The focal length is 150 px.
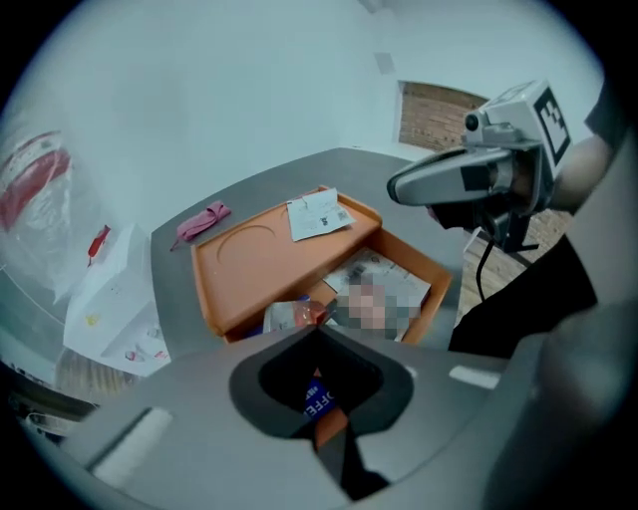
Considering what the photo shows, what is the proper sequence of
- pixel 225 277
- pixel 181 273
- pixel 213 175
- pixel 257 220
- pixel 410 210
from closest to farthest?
pixel 225 277, pixel 257 220, pixel 181 273, pixel 410 210, pixel 213 175

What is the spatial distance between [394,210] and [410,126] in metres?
1.474

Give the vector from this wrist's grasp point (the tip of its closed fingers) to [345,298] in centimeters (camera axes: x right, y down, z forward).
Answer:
(3.1, 0.5, 7.7)

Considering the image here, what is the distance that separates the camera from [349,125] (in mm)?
840

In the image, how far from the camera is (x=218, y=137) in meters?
0.413

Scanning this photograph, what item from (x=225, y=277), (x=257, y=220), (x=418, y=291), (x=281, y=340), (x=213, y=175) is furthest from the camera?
(x=213, y=175)

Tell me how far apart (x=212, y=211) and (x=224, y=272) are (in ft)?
0.918

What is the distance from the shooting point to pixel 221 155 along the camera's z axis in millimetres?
460

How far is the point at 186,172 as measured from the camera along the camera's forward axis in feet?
1.290

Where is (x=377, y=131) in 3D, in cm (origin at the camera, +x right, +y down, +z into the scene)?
(55.5, -107.5, 107.1)

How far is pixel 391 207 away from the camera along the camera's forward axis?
356 millimetres

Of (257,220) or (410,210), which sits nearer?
(257,220)

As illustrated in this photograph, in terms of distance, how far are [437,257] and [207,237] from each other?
500mm

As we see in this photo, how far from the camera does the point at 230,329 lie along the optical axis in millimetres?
120

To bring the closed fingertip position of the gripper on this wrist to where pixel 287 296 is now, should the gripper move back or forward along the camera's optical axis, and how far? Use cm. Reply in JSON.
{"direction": "forward", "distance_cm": 4.7}

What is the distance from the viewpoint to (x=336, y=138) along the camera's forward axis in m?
0.833

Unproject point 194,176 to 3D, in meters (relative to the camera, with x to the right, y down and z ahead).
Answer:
(-0.428, -0.273, 0.423)

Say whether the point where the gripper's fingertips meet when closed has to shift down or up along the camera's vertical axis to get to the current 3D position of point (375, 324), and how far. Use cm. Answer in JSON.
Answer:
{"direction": "down", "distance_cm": 3.1}

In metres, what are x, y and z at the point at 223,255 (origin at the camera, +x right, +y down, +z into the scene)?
(-0.117, 0.003, 0.178)

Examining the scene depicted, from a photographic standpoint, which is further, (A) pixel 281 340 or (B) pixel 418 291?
(B) pixel 418 291

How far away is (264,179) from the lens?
54.5cm

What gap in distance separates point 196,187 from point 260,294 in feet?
1.847

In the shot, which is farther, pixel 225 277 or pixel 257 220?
pixel 257 220

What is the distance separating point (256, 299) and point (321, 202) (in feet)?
0.492

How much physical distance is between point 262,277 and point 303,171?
0.547 m

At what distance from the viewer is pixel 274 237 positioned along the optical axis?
194mm

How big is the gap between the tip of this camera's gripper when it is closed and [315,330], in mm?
11
